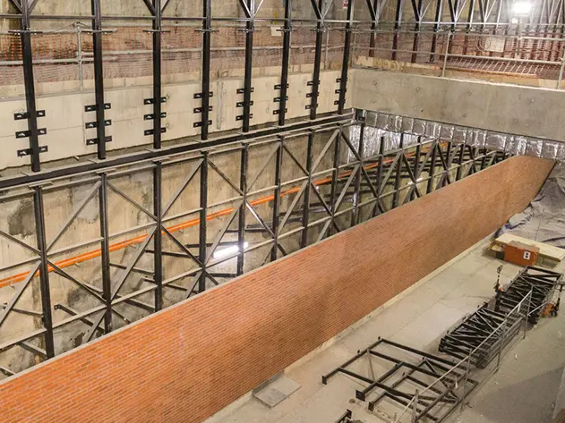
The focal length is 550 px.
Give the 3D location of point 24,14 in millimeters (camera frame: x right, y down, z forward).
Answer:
(-2912, -2226, 5921)

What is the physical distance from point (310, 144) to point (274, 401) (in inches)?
191

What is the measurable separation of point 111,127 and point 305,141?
197 inches

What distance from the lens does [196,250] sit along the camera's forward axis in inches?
392

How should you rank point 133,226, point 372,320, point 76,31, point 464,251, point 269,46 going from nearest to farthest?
point 76,31
point 133,226
point 269,46
point 372,320
point 464,251

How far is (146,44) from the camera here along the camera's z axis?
27.0ft

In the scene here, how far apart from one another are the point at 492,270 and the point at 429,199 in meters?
3.95

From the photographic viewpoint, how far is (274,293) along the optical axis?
34.0 ft

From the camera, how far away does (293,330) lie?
441 inches

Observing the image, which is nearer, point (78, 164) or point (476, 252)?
point (78, 164)

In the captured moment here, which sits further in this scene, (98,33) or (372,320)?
(372,320)

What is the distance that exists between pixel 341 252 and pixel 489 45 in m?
12.1

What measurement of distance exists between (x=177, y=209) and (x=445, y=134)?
5175 mm

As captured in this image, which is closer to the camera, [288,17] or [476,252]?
[288,17]

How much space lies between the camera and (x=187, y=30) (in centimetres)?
885

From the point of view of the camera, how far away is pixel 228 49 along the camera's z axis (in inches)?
381

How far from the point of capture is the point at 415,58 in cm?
1575

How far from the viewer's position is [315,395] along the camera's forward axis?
10.8m

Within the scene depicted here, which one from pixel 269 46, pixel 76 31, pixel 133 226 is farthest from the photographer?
pixel 269 46

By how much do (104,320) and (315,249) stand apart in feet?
14.9

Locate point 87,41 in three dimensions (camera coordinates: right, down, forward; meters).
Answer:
(-2.80, -2.44, 7.61)

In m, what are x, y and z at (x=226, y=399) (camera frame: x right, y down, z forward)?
(-1.04, 3.39, 10.02)

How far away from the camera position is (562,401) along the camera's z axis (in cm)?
980
